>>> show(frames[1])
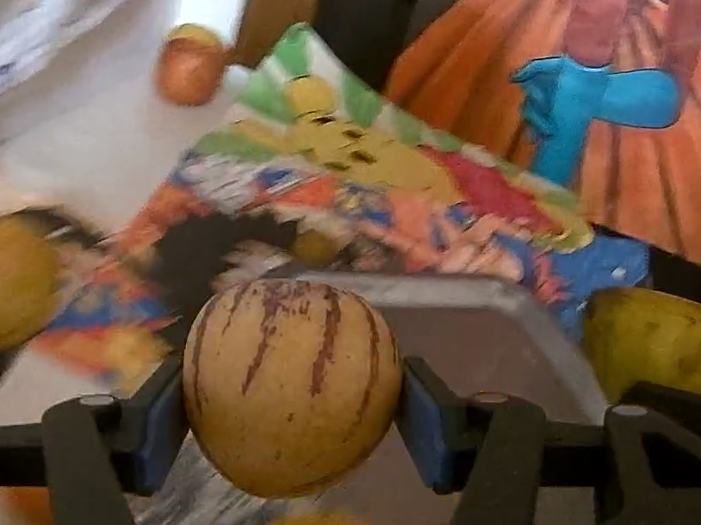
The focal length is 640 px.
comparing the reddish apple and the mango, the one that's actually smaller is the mango.
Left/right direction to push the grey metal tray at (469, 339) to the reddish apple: left.
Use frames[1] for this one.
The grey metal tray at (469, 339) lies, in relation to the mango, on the left side of it in the image.
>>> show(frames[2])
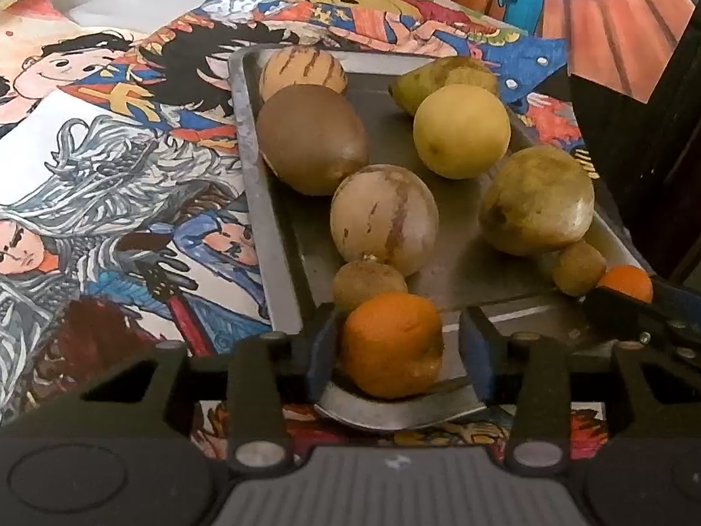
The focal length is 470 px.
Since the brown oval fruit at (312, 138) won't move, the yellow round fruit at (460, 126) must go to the left in the image to meet it.
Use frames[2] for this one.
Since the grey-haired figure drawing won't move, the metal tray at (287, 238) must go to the left in the image to meet it.
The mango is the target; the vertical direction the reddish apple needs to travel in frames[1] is down.
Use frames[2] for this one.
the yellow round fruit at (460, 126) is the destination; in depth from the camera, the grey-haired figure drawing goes farther
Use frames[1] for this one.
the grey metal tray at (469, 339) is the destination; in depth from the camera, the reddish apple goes closer
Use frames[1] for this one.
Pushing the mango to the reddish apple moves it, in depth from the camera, farther
